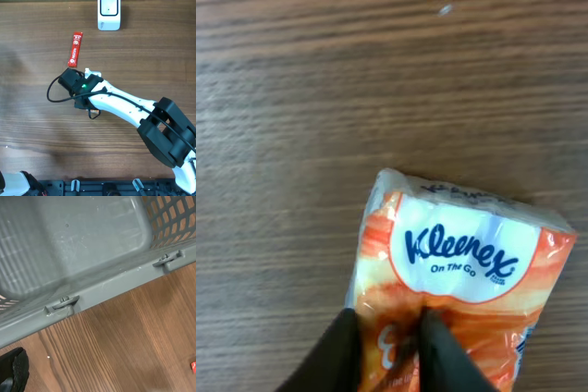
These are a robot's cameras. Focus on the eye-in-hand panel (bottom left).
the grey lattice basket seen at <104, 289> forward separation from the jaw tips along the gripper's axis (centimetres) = 7.4
